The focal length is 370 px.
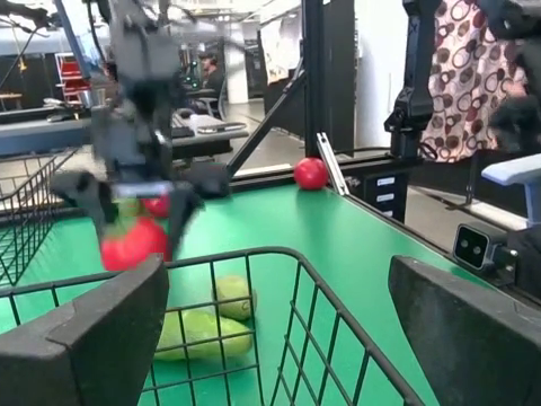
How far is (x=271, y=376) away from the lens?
0.313 m

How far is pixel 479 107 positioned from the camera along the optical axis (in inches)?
92.74

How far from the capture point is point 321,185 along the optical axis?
0.775 meters

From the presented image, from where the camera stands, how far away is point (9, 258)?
545mm

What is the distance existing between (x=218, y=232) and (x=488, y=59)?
2313mm

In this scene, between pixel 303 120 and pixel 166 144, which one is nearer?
pixel 166 144

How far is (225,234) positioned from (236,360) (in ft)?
0.986

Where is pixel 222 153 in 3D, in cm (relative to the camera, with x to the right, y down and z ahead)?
(-16.5, -16.7, 123.7)

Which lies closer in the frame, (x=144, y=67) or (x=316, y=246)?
(x=144, y=67)

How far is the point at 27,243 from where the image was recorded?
0.583m

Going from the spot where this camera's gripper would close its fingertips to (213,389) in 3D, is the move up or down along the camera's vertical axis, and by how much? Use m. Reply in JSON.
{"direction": "down", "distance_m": 0.138}

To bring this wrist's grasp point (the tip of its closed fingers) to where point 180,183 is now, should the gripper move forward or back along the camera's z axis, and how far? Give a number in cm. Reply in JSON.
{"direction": "forward", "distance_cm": 25.4}

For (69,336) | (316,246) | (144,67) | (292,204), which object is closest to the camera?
(69,336)

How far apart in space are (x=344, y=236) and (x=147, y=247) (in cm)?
32.1

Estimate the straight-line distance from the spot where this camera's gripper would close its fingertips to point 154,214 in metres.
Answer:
0.289

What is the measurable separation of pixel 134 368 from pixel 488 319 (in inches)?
2.91

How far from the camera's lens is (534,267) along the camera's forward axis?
17.06 inches

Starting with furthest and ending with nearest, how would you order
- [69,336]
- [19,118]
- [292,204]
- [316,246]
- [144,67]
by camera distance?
[19,118] > [292,204] > [316,246] > [144,67] > [69,336]

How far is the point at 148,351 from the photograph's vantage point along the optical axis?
0.087 meters

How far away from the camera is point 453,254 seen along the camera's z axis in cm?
47.3

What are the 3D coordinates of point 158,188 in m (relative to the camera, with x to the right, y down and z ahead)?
(-0.113, -0.014, 0.360)

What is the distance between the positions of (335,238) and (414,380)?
28.1 cm

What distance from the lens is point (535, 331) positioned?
64 millimetres

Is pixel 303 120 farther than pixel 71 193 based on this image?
Yes

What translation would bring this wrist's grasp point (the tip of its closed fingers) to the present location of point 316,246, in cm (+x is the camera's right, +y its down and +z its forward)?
(6.3, 4.4, 43.3)

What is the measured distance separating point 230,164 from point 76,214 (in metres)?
0.339

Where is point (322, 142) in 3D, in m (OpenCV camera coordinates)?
(0.112, -0.131, 0.804)
